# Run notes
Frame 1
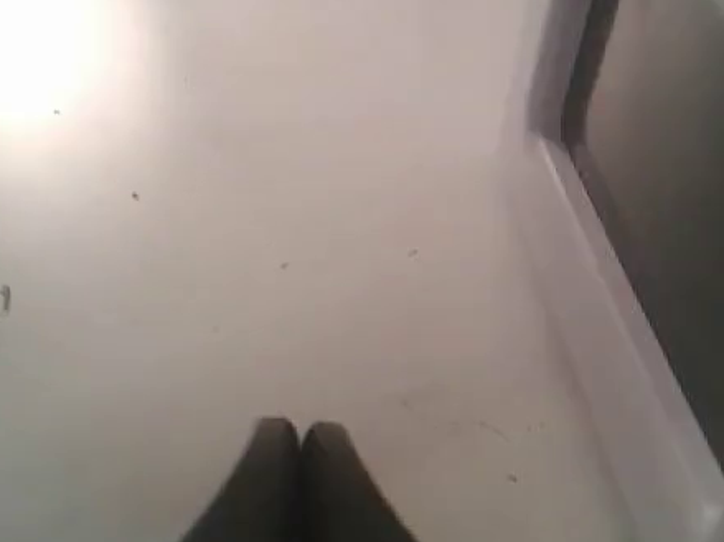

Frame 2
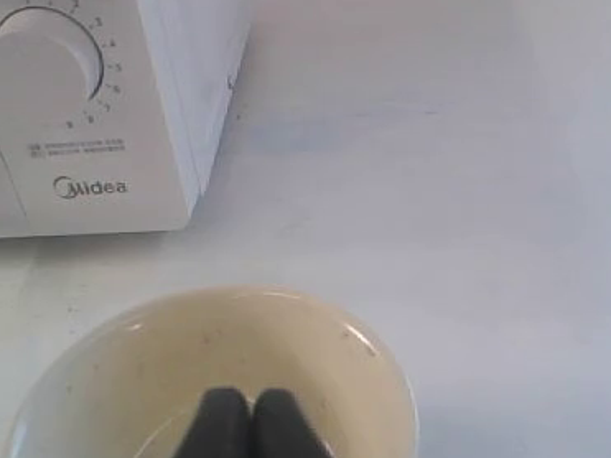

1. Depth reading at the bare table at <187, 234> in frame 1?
roughly 48.6 cm
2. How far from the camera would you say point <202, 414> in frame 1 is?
roughly 39.4 cm
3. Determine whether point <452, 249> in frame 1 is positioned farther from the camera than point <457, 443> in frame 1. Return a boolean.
true
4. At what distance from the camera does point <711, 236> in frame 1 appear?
roughly 42.1 cm
